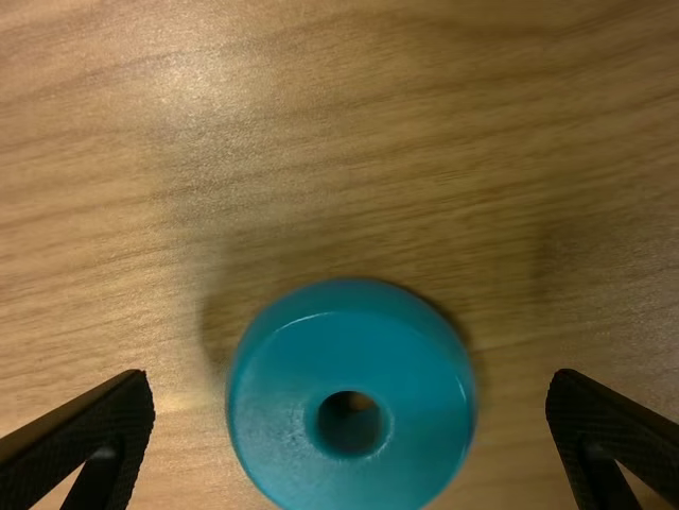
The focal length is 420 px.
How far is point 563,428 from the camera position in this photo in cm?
7.6

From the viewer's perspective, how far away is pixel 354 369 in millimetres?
92

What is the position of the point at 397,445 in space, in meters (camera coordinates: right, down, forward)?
(0.012, 0.044, 0.095)

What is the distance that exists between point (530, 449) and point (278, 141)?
10.8 centimetres

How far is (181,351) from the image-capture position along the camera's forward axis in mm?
114

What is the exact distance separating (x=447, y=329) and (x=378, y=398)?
0.02m

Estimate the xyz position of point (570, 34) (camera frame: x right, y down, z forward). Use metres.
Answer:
(0.051, -0.049, 0.092)

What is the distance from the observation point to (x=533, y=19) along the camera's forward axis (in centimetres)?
9.2

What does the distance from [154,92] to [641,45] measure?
113 mm

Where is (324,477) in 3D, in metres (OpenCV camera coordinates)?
(-0.005, 0.053, 0.098)

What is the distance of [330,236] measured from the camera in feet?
0.34

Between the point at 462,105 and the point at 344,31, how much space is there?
32 millimetres

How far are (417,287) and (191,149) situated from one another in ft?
0.22

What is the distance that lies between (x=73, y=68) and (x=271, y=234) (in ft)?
0.20

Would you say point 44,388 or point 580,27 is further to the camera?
point 44,388

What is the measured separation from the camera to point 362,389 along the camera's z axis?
0.304 ft

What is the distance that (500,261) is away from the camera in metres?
0.10

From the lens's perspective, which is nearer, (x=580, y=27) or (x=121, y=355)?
(x=580, y=27)

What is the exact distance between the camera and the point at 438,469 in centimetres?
9.6

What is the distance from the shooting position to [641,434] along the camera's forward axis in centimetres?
6.1
